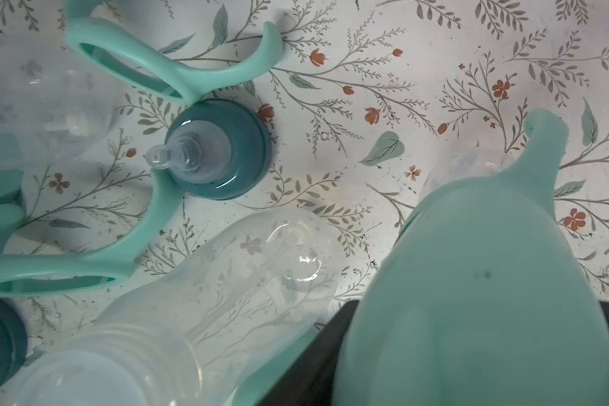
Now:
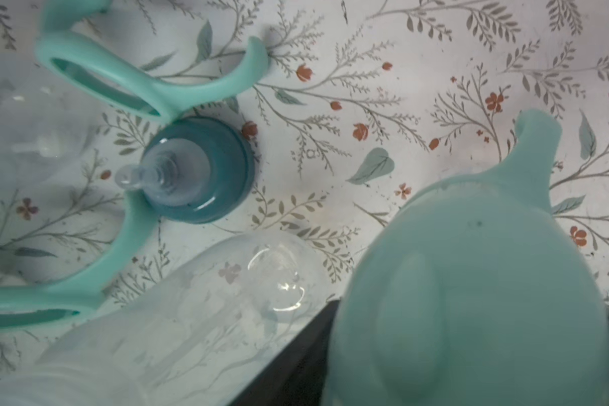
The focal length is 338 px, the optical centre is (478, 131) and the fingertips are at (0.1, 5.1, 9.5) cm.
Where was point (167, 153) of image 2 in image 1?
[190, 134]
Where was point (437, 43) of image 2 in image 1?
[446, 30]
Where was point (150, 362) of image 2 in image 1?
[192, 322]
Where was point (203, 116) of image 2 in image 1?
[221, 98]
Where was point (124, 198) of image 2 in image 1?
[151, 175]
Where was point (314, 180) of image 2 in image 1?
[328, 161]
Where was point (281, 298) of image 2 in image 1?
[300, 269]
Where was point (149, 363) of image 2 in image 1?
[192, 323]
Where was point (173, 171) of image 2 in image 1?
[197, 151]
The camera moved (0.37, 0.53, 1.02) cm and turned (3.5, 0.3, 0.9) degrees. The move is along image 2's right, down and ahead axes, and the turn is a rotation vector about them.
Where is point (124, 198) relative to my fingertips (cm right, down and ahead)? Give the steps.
Match in image 1: (151, 175)
Lens distortion: small
Corrected for the turn = (151, 175) rotated by (-3.5, -0.3, -0.9) degrees = (145, 202)
Disparity in x = 145 - 124 = 21 px
Pixels from centre = 145 - 478 = -333 px
Depth = (focal length * move right - pixels from centre * move ahead) / disparity = (338 * 0.37 - (-333) * 1.02) / 21 = (125.06 - (-339.66)) / 21 = 464.72 / 21 = 22.1 cm
Right of the camera: about -23.2 cm
Down from the camera: about 4.1 cm
From the fingertips = (right, down, depth) - fingertips = (-23.2, 4.1, 22.1) - (0.1, 5.1, 9.5) = (-23.3, -1.0, 12.6) cm
Would closing now pinch that exact spot? no
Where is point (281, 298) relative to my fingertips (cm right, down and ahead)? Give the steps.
Match in image 1: (300, 269)
Lens distortion: small
Corrected for the turn = (300, 269) rotated by (-3.5, -0.3, -0.9) degrees = (295, 297)
Disparity in x = 295 - 281 = 14 px
Pixels from centre = 295 - 478 = -183 px
Depth = (focal length * move right - pixels from centre * move ahead) / disparity = (338 * 0.37 - (-183) * 1.02) / 14 = (125.06 - (-186.66)) / 14 = 311.72 / 14 = 22.3 cm
Right of the camera: about -13.0 cm
Down from the camera: about 10.3 cm
From the fingertips = (right, down, depth) - fingertips = (-13.0, 10.3, 22.3) - (0.1, 5.1, 9.5) = (-13.1, 5.2, 12.8) cm
Would closing now pinch that exact spot? no
